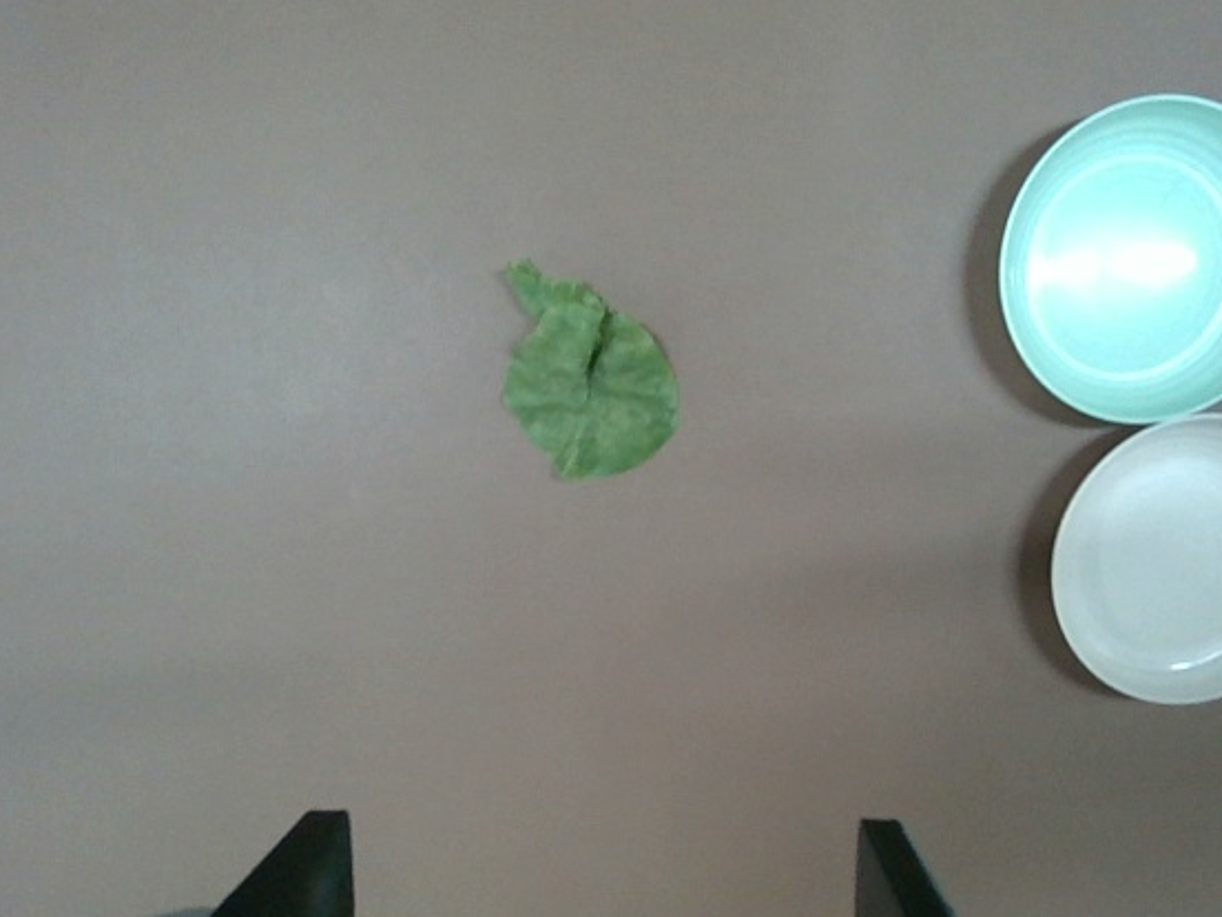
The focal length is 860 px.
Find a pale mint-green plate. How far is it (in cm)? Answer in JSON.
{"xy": [1152, 271], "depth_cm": 55.3}
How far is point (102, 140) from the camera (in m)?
0.517
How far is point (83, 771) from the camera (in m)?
0.583
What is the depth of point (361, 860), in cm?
60.4
